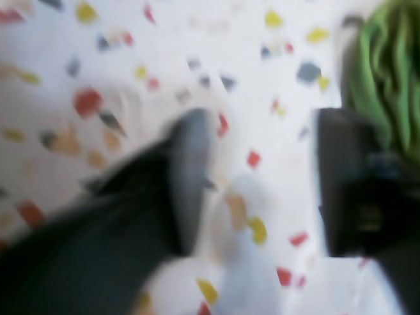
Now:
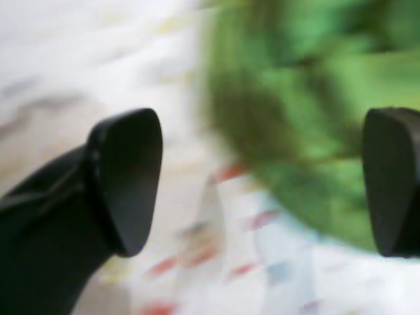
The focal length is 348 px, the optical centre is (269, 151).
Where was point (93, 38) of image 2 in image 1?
[274, 33]
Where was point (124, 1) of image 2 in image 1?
[305, 7]
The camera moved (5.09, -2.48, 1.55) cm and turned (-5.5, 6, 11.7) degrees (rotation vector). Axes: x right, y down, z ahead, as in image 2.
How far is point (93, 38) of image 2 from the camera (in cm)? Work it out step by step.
In image 1: (274, 33)
Lens distortion: small
Without the rotation = (274, 33) rotated by (5.5, -6, -11.7) degrees = (208, -1)
Disparity in x = 208 - 93 = 115 px
Pixels from centre = 208 - 269 = -61 px
Depth = (focal length × move right - pixels from centre × move ahead) / disparity = (348 × 5.09 - (-61) × 1.55) / 115 = (1771.32 - (-94.55)) / 115 = 1865.87 / 115 = 16.2 cm
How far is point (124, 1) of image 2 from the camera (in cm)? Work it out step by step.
In image 1: (305, 7)
Lens distortion: small
Without the rotation = (305, 7) rotated by (5.5, -6, -11.7) degrees = (235, -34)
Disparity in x = 235 - 124 = 111 px
Pixels from centre = 235 - 269 = -34 px
Depth = (focal length × move right - pixels from centre × move ahead) / disparity = (348 × 5.09 - (-34) × 1.55) / 111 = (1771.32 - (-52.7)) / 111 = 1824.02 / 111 = 16.4 cm
